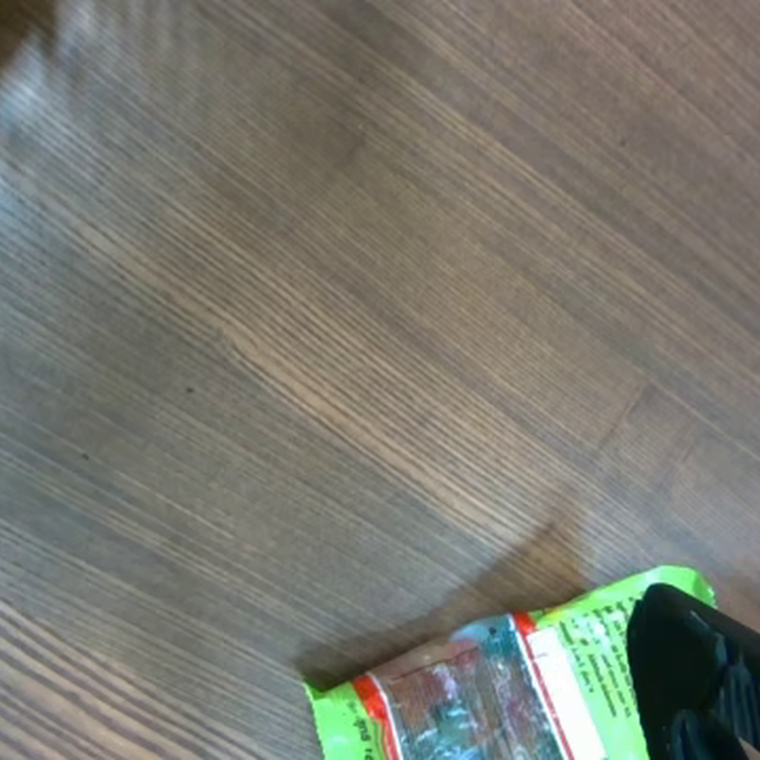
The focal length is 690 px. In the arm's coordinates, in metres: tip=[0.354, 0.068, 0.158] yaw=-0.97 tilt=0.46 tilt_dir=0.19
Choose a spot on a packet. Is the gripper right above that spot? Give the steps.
Packet: pixel (514, 689)
Where the gripper would land: (203, 454)
Offset right in the picture ≈ 0.120 m
Offset up in the picture ≈ -0.092 m
Picture right, in the arm's axes = (cos(yaw), sin(yaw)) = (cos(-0.97), sin(-0.97)) = (0.565, -0.825)
Picture up, in the arm's axes = (-sin(yaw), cos(yaw)) = (0.825, 0.565)
Move = offset right × picture right + offset up × picture up = 0.120 × (0.565, -0.825) + (-0.092) × (0.825, 0.565) = (-0.008, -0.151) m
Goal = tip + move = (0.354, 0.068) + (-0.008, -0.151) = (0.346, -0.083) m
Length of the move = √((-0.008)² + (-0.151)²) = 0.151 m
Lined up (within 0.02 m)? 0.151 ≥ 0.02, so no
